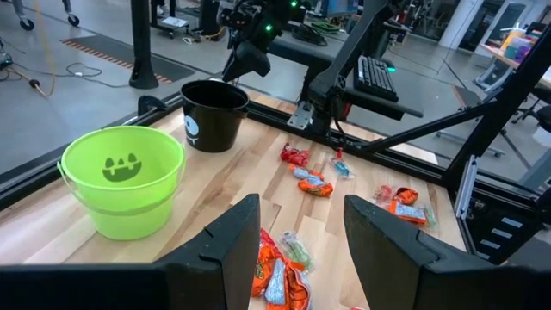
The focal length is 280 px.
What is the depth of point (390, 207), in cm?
57.8
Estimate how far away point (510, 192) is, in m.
0.712
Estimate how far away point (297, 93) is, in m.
3.284
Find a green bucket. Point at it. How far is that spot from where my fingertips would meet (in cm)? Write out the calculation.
Where the fingertips would meet: at (303, 206), depth ≈ 11.0 cm
Green bucket: at (123, 163), depth ≈ 45.1 cm
Ahead = object depth − fingertip depth = 45.1 − 11.0 = 34.1 cm
Right of the fingertips ≈ -26.1 cm
Down from the fingertips ≈ -1.0 cm
Total distance = √(ahead² + right² + down²) = √(34.1² + (-26.1)² + (-1.0)²) = 43.0 cm
